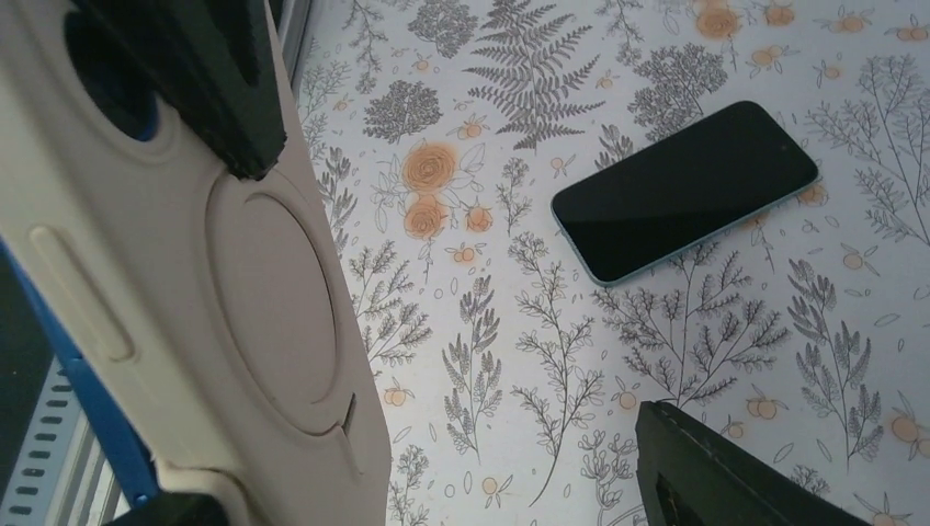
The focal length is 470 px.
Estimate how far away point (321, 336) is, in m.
0.111
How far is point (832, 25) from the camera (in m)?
0.315
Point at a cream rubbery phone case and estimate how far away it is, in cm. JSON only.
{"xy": [176, 256], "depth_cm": 6.5}
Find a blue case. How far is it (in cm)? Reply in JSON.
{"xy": [121, 444], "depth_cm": 6.6}
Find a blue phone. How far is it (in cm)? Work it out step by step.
Location: (722, 170)
Endpoints: (572, 245), (789, 136)
Span in the image = sqrt((789 - 572)^2 + (245 - 136)^2) = 243 px
True span: about 14.6 cm
Distance from the camera = focal length * true span / span in the image = 470 * 14.6 / 243 = 28.2 cm
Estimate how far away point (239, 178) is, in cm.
8.5
